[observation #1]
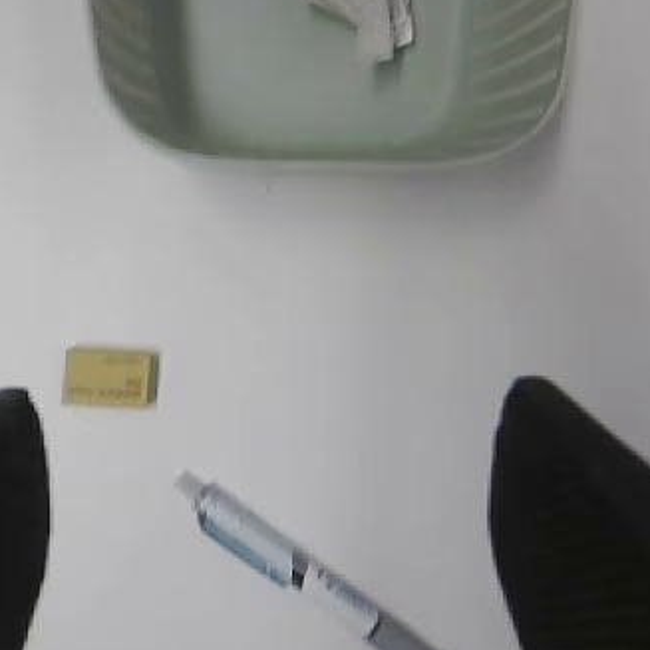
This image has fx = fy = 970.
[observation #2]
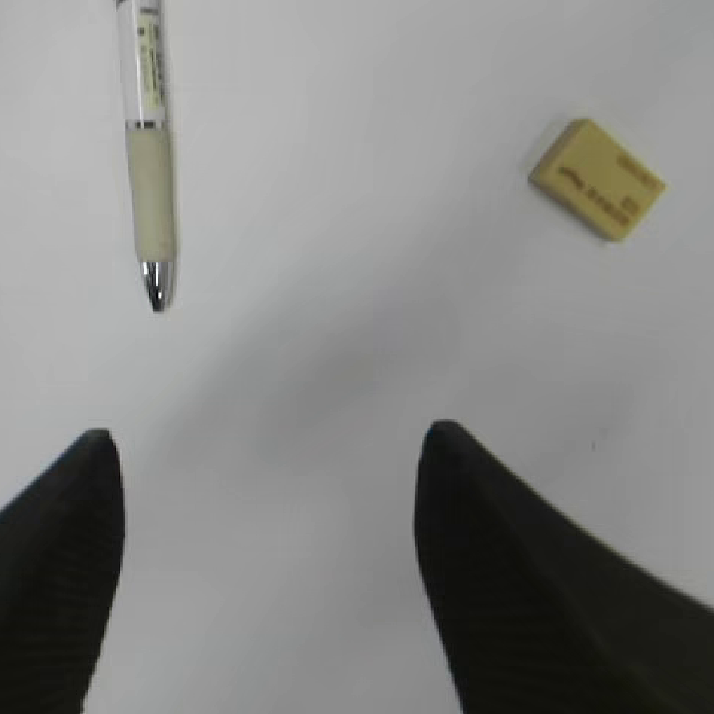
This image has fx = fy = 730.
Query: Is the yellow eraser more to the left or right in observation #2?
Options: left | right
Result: right
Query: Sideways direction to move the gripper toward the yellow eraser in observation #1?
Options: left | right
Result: left
